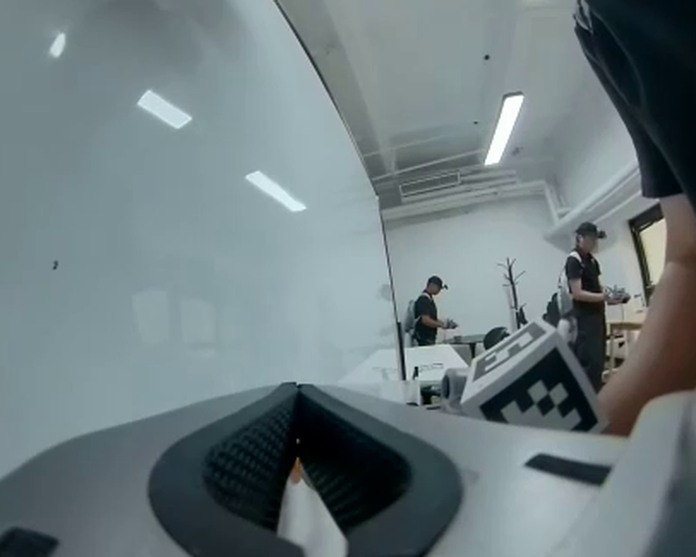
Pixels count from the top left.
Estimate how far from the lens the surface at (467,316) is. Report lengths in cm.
378.8
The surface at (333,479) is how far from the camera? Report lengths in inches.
3.3
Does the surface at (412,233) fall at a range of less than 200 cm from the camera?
No.
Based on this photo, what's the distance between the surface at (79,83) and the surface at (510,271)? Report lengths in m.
4.386
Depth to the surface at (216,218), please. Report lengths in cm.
15.5
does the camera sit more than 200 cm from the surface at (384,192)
Yes.
